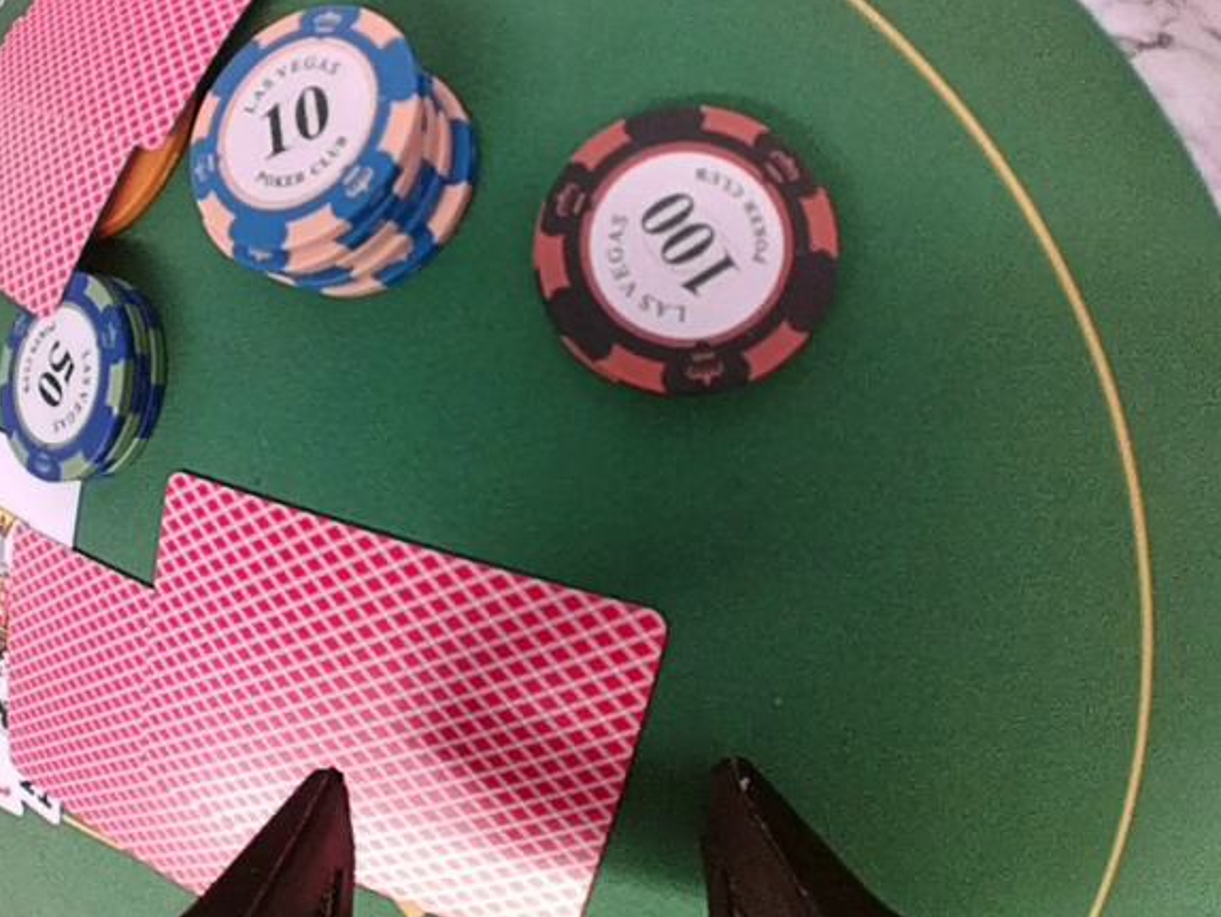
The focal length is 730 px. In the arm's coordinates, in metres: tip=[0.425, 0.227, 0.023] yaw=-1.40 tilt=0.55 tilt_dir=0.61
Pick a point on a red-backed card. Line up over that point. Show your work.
Red-backed card: at (477, 694)
Spot straight below the gripper: (545, 783)
Error right in the image ≈ -0.010 m
Error up in the image ≈ 0.014 m
Image right, in the arm's axes = (cos(yaw), sin(yaw)) = (cos(-1.40), sin(-1.40)) = (0.170, -0.985)
Image up, in the arm's axes = (-sin(yaw), cos(yaw)) = (0.985, 0.170)
Move = error right × image right + error up × image up = -0.010 × (0.170, -0.985) + 0.014 × (0.985, 0.170) = (0.012, 0.012) m
Target = tip + move = (0.425, 0.227) + (0.012, 0.012) = (0.437, 0.239) m
Length of the move = √(0.012² + 0.012²) = 0.017 m
Lined up already (within 0.02 m)? 0.017 < 0.02, so yes
